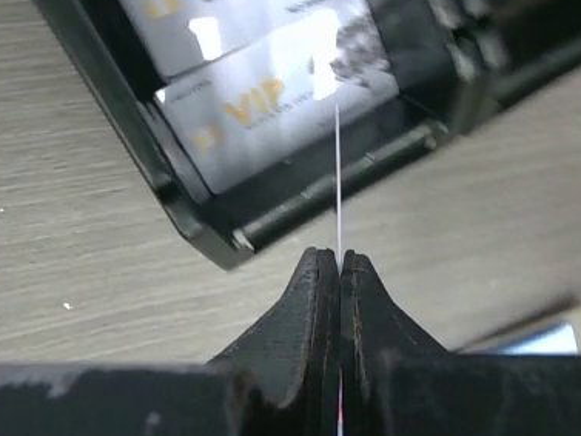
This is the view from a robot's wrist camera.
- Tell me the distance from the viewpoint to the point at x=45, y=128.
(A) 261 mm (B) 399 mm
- (A)
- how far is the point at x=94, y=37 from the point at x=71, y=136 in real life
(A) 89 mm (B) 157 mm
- (A)
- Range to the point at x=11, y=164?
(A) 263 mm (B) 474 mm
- (A)
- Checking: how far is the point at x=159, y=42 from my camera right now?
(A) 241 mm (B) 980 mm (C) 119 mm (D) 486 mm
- (A)
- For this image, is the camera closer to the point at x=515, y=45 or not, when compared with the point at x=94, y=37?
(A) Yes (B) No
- (B)
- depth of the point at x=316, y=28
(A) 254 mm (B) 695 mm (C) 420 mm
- (A)
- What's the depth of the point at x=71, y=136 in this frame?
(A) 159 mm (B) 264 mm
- (B)
